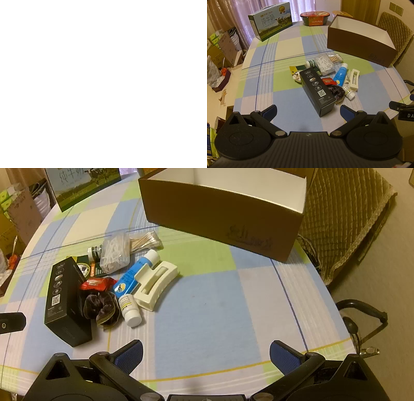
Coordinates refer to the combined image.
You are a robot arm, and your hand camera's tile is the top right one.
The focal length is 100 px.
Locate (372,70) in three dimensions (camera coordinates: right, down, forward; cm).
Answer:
(28.7, -5.6, 36.8)

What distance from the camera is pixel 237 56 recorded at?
1.076 meters

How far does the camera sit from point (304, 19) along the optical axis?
1.865 feet

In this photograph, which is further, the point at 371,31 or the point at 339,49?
the point at 371,31

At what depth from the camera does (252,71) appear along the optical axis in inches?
16.38

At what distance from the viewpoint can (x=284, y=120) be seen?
282mm

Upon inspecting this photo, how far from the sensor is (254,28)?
0.492 meters

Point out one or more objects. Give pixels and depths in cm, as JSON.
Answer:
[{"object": "black carton", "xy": [317, 90], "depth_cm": 24.2}]

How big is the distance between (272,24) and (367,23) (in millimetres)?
627

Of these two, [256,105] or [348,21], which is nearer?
[256,105]

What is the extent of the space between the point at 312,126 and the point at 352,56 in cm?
36.4

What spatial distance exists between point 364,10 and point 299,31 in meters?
0.776

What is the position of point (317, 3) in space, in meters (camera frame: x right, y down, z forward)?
(0.084, -0.781, 0.711)

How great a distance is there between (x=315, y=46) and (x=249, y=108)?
425mm

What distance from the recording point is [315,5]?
2.516 ft

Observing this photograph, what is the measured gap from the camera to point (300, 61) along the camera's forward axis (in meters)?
0.423

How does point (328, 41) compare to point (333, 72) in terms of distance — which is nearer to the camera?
point (333, 72)

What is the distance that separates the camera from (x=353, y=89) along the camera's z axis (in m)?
0.310
